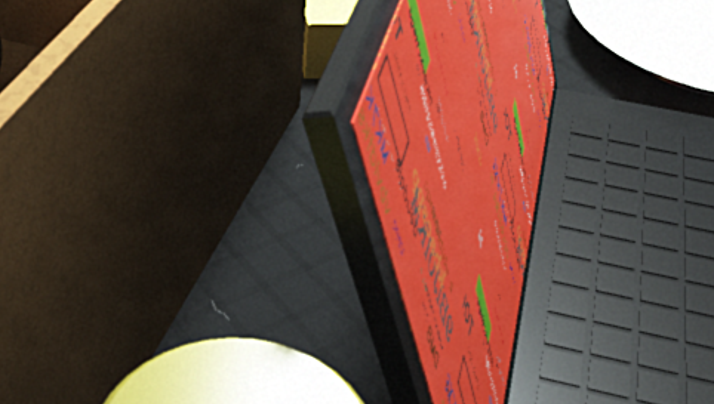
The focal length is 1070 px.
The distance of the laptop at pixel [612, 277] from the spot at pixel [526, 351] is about 6.3 cm.
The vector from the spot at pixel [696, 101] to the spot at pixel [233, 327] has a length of 31.2 cm.
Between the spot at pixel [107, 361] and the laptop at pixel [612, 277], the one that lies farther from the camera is the laptop at pixel [612, 277].
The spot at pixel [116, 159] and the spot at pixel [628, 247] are 25.2 cm apart.
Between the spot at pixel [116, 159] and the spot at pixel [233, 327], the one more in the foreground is the spot at pixel [116, 159].
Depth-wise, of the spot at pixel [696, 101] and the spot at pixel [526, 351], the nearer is the spot at pixel [526, 351].
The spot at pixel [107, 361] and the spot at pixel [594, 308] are 20.6 cm apart.
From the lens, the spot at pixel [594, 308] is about 46.1 cm away.
